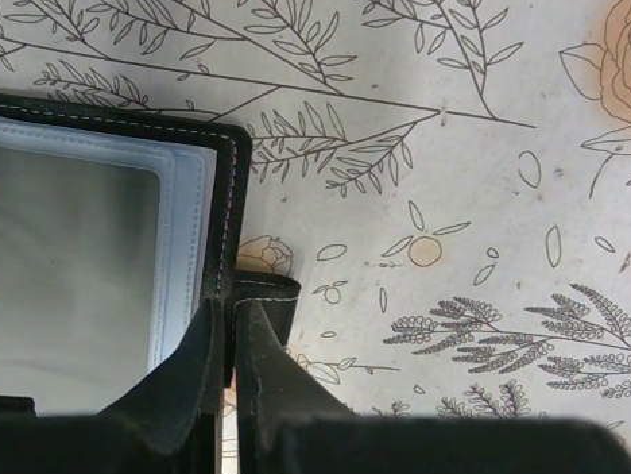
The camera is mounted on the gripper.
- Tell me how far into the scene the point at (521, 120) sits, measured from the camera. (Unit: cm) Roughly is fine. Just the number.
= 15
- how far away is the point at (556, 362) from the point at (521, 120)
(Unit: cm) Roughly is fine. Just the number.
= 8
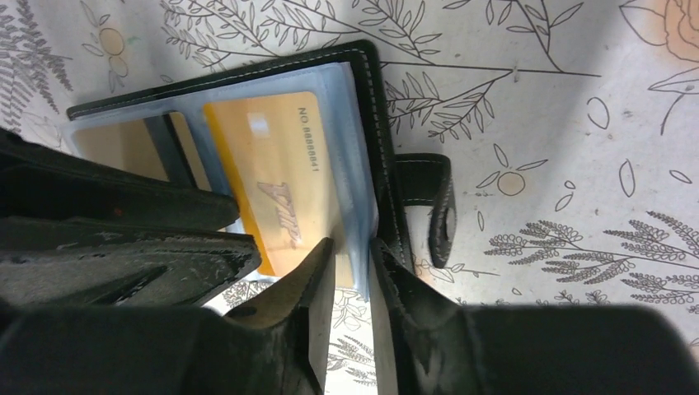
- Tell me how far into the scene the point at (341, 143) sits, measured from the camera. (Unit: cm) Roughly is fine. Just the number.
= 13
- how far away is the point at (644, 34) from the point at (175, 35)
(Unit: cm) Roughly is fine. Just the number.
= 16
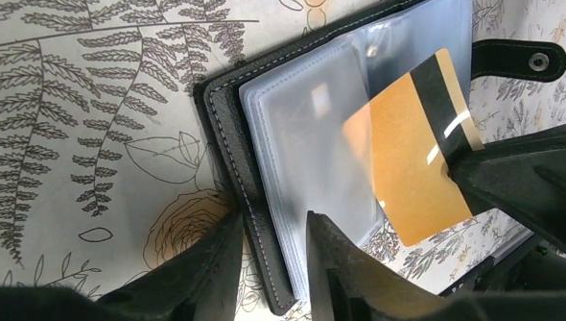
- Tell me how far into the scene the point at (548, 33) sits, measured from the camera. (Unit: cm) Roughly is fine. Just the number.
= 30
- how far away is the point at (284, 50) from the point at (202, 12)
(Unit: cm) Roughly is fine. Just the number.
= 3
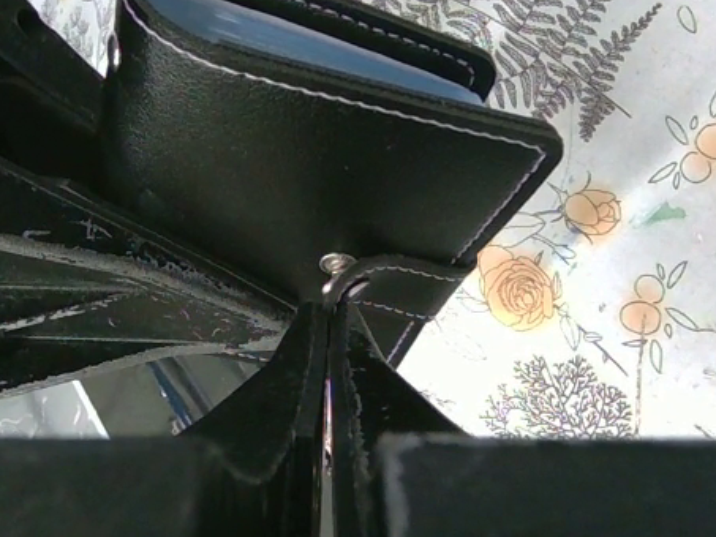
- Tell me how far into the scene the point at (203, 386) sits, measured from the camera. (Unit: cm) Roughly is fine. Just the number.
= 35
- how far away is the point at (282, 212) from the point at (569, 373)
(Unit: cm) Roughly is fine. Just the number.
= 15
